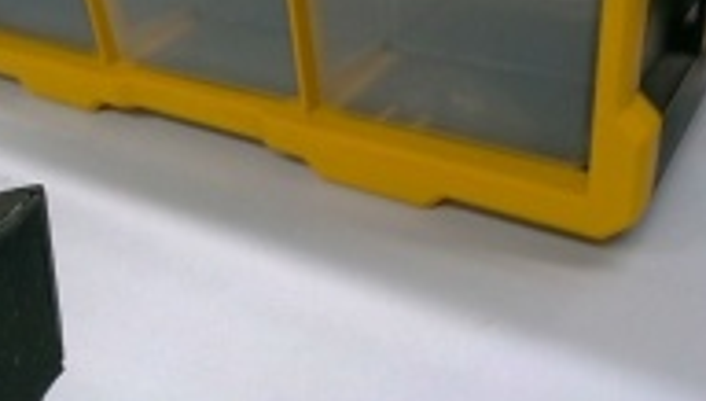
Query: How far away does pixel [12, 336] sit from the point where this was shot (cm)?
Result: 8.4 centimeters
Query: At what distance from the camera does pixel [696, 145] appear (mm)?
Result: 325 millimeters
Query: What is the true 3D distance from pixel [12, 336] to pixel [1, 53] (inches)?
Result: 14.8 inches
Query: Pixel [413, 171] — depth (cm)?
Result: 29.6 centimeters
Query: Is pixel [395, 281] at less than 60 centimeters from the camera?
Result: yes
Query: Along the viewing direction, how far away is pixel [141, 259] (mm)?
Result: 296 millimeters
